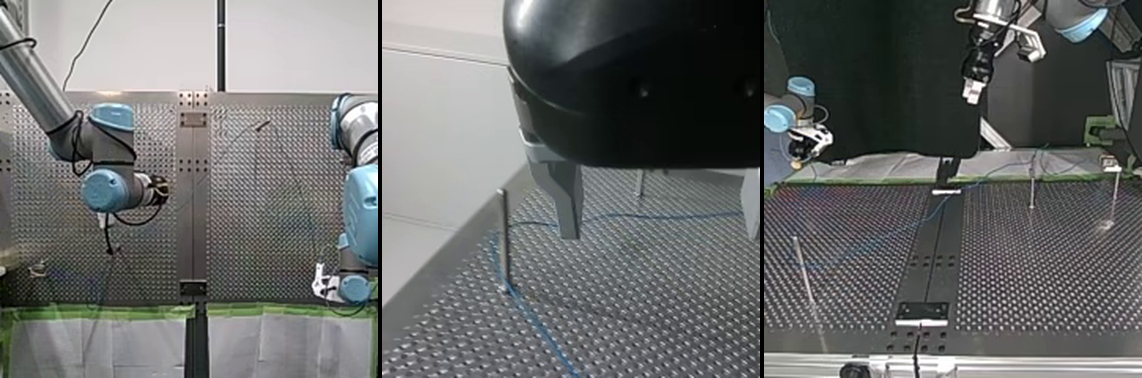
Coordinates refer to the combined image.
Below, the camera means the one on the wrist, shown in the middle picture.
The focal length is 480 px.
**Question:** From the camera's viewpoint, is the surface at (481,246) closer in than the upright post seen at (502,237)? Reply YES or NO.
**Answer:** NO

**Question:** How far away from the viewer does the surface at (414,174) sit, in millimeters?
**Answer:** Roughly 1868 mm from the viewpoint.

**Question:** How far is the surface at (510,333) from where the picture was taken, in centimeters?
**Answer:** The depth is 59.7 cm.

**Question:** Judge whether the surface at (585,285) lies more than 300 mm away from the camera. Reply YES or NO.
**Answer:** YES

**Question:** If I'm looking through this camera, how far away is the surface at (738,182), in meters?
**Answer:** Its depth is about 0.961 m.

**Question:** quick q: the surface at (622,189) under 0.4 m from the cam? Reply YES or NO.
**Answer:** NO

